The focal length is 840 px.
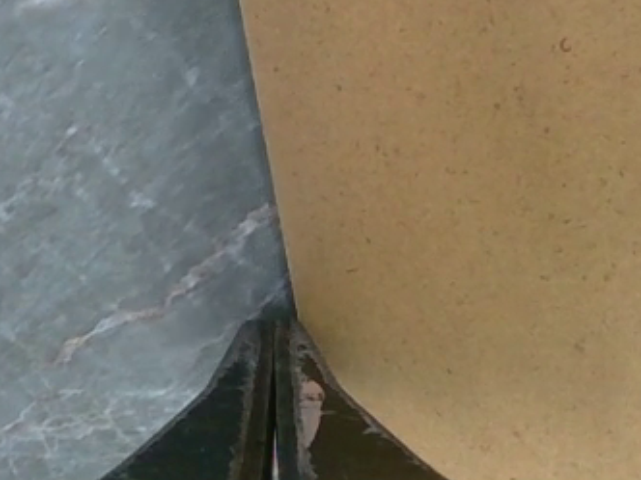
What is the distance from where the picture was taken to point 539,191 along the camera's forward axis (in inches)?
5.11

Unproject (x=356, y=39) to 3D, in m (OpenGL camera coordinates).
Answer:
(0.005, 0.029, -0.121)

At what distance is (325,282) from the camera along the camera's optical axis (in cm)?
14.3

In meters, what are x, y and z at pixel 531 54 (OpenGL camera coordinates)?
(0.030, 0.026, -0.119)

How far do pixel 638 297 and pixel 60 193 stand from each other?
0.099 metres

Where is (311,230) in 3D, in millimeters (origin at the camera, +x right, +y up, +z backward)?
(-2, 2, -138)

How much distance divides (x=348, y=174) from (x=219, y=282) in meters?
0.033

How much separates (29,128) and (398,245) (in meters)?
0.065

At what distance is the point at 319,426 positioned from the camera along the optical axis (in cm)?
9.4

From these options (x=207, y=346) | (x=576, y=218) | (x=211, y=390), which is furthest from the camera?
(x=207, y=346)

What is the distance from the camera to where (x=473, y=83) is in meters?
0.122

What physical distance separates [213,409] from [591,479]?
9.0cm

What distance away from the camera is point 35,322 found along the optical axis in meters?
0.160

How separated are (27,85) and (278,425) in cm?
7.4

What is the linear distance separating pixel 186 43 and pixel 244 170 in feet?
0.074

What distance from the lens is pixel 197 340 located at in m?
0.155

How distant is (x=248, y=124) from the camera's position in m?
0.133

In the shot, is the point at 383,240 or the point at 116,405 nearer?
the point at 383,240

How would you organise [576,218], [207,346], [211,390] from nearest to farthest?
1. [211,390]
2. [576,218]
3. [207,346]

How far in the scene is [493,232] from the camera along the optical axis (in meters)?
0.134

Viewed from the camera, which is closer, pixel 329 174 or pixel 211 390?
pixel 211 390

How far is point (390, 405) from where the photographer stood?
15.4 cm

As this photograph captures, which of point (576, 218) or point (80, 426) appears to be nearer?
point (576, 218)
